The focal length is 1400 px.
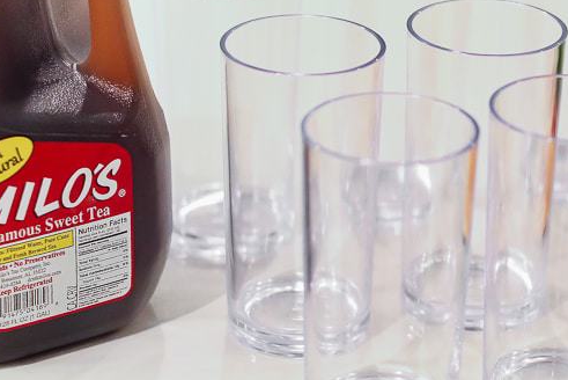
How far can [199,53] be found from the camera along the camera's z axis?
1.00 metres

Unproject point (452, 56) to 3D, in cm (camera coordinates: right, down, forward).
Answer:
(11, -9, 89)

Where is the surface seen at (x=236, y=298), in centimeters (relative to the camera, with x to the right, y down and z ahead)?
(-3, 7, 92)

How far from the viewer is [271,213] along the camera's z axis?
3.23 feet

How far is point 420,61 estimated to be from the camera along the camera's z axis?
0.91 meters

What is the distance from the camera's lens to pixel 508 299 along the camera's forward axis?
2.74 feet

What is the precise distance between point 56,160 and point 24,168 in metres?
0.02

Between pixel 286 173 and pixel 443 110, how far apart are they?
20 cm

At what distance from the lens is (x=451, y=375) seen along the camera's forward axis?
0.81 m

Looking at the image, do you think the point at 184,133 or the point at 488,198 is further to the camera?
the point at 184,133

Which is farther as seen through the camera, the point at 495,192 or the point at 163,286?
the point at 163,286

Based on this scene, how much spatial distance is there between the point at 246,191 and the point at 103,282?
0.38 feet

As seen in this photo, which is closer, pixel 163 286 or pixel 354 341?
pixel 354 341

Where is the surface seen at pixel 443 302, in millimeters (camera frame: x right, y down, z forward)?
(90, 64, 790)

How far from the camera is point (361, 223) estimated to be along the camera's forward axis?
31.4 inches

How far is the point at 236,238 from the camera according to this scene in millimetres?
904

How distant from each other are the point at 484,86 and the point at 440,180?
162mm

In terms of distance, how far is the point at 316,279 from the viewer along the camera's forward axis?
0.79 m

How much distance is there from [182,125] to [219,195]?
62mm

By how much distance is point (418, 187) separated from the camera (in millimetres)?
750

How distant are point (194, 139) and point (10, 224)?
0.74 ft
